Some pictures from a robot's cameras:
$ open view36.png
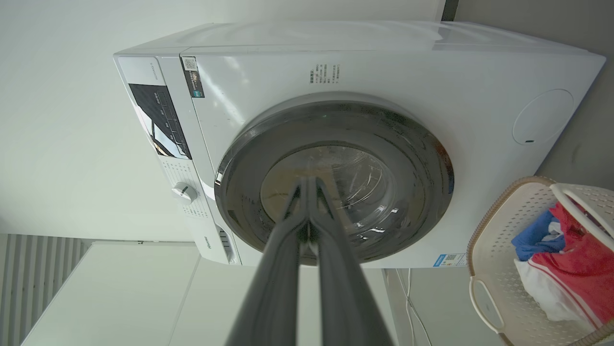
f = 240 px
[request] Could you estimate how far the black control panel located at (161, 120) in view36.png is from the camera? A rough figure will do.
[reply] 18 in, roughly.
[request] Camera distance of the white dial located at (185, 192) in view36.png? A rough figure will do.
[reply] Its depth is about 21 in.
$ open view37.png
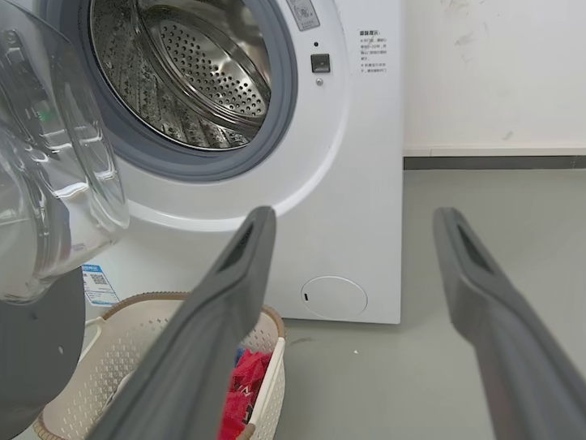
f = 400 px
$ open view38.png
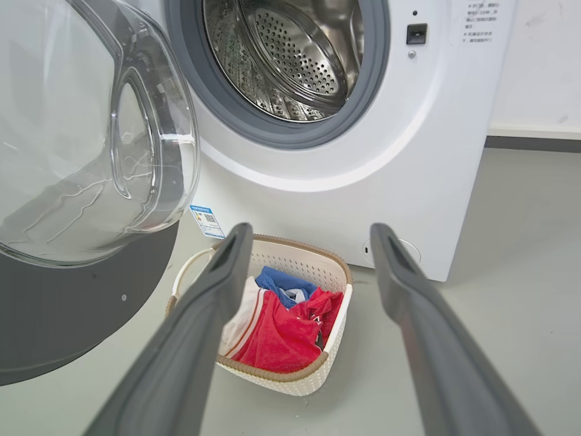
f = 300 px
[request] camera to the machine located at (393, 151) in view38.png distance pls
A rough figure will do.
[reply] It's roughly 17 in from the lens.
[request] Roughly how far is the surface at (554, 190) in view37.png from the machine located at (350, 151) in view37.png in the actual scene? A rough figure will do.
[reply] 31 in
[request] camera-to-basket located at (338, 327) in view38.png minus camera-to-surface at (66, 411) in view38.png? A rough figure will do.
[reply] -6 in.
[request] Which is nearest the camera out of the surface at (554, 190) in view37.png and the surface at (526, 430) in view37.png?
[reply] The surface at (526, 430) in view37.png, by the look of it.
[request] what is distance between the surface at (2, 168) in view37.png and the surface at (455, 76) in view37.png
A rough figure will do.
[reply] Looks like 38 in.
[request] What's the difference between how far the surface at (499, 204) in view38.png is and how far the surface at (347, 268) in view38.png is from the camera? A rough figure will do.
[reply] The surface at (499, 204) in view38.png is 10 in farther back.
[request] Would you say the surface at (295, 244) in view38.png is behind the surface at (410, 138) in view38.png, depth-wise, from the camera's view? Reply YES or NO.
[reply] YES.
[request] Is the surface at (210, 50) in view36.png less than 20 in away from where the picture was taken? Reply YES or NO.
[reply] YES.
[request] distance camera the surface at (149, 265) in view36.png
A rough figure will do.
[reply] The camera is 59 in from the surface at (149, 265) in view36.png.
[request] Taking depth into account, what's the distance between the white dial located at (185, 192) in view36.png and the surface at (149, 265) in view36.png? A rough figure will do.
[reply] My estimate is 53 in.
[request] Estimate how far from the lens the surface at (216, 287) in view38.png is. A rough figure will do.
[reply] Roughly 3 in.
